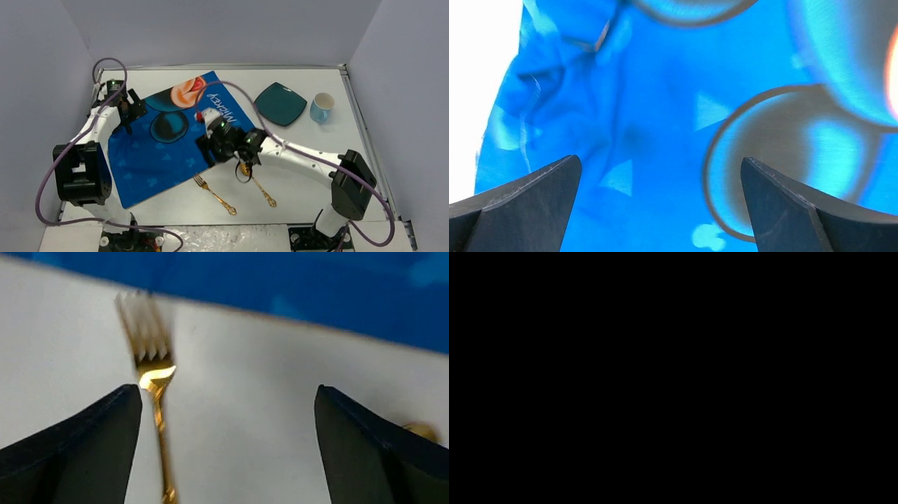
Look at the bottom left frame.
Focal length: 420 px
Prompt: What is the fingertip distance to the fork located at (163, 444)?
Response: 5.7 inches

